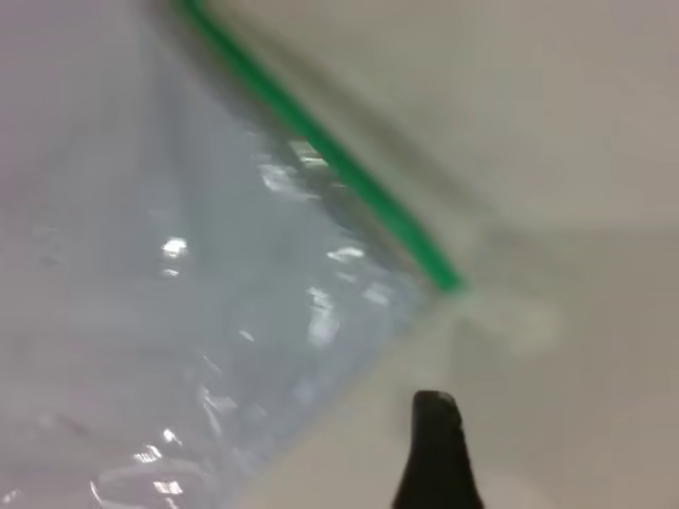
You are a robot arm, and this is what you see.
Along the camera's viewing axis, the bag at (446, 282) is 28.6 cm out.
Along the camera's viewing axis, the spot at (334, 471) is 29.9 cm out.
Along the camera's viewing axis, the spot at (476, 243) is 28.5 cm out.
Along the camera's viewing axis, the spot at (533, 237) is 28.2 cm out.
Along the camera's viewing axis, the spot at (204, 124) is 29.8 cm out.
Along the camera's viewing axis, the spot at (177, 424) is 30.6 cm out.
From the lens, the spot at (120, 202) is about 30.5 cm away.
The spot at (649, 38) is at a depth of 26.9 cm.
